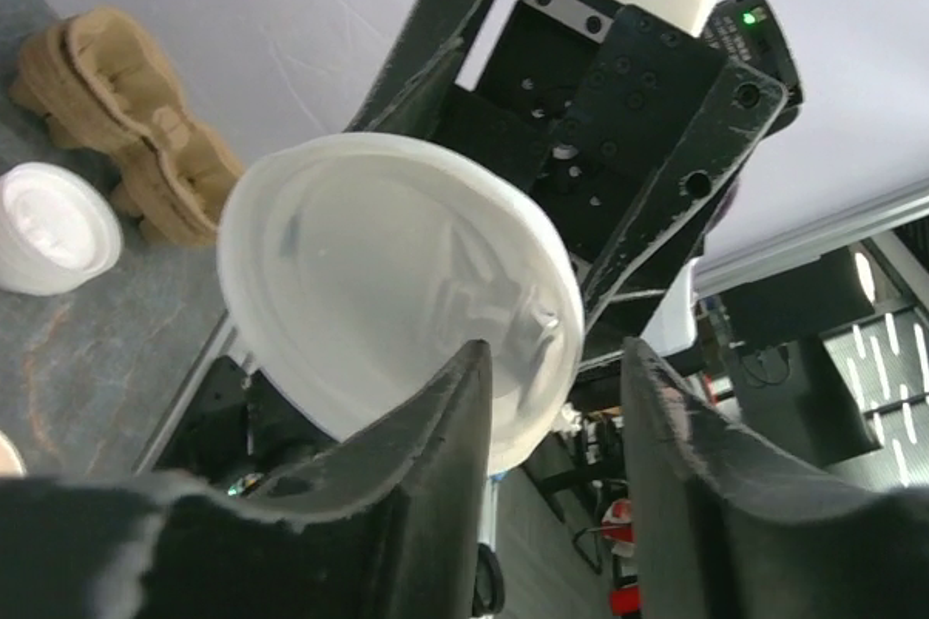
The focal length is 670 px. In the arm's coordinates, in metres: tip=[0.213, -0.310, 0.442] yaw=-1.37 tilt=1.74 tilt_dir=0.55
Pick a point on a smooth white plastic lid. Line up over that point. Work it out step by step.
Smooth white plastic lid: pixel (394, 258)
Where the gripper would land: (552, 343)
Error right in the image: about -0.029 m
Error up in the image: about 0.012 m
Image right, in the arm's axes = (cos(yaw), sin(yaw)) = (cos(-1.37), sin(-1.37)) = (0.199, -0.980)
Image up, in the arm's axes = (-sin(yaw), cos(yaw)) = (0.980, 0.199)
Move = error right * image right + error up * image up = -0.029 * (0.199, -0.980) + 0.012 * (0.980, 0.199) = (0.006, 0.031) m
New position = tip + move = (0.213, -0.310) + (0.006, 0.031) = (0.219, -0.279) m
Distance to move = sqrt(0.006^2 + 0.031^2) = 0.032 m
Lined up before moving (within 0.02 m)? 0.032 >= 0.02, so no
